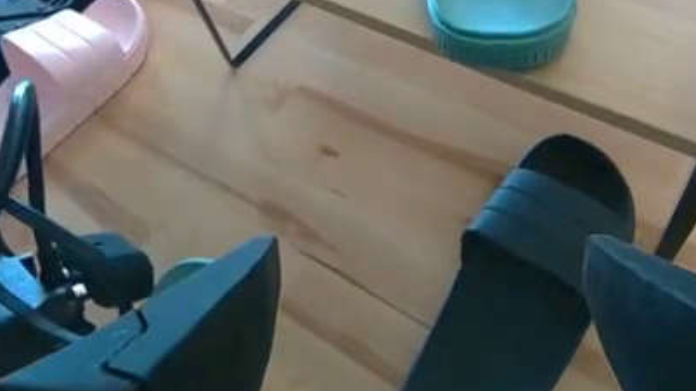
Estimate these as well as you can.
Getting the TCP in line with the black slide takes 6 centimeters right and 16 centimeters down.
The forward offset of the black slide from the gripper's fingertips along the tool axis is 18 centimeters.
